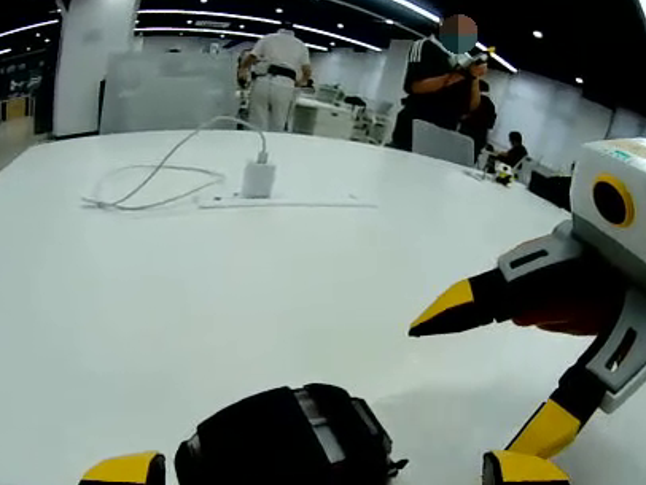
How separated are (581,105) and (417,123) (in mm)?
5112

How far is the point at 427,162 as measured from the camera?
1.212 meters

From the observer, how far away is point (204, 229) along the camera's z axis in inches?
14.98

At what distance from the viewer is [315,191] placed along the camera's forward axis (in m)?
0.579

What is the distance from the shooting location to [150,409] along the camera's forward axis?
6.57 inches

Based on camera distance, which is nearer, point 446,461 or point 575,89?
point 446,461

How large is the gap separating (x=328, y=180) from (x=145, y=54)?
29.94 inches

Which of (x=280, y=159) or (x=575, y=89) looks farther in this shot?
(x=575, y=89)

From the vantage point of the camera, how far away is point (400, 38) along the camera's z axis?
5704 millimetres

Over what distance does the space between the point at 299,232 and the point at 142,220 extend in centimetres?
20.0

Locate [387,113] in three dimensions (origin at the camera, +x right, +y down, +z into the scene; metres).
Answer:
(1.094, -2.307, 5.588)

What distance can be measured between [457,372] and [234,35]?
711.9cm

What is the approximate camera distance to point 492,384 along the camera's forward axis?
24.3cm

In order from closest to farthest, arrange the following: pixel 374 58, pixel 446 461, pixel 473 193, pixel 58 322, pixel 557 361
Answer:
pixel 446 461, pixel 58 322, pixel 557 361, pixel 473 193, pixel 374 58

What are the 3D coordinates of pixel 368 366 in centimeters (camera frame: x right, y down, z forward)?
(3.4, 9.2, 23.9)

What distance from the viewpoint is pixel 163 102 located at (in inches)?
36.13

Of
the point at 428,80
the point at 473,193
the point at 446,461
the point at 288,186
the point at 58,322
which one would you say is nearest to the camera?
the point at 446,461

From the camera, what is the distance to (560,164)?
14.900ft

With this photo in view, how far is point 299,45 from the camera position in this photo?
246.3 cm

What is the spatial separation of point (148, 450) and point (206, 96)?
1.070 metres

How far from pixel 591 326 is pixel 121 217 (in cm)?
48.0

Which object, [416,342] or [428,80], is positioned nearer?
[416,342]

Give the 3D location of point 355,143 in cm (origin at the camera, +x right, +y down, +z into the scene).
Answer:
(11.3, -35.6, 117.2)
